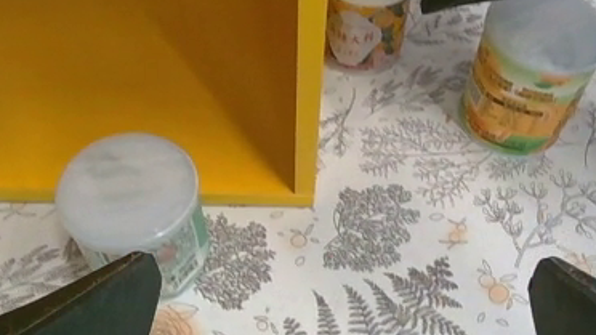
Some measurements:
**The white lid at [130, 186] sits toward which compass direction, east or west, if this photo was taken with the camera level and looking north?
a) west b) east**
a

**Taking x to grow rightward, would the offset dx = x_object - x_centre for the white lid be negative or positive?
a) positive b) negative**
b

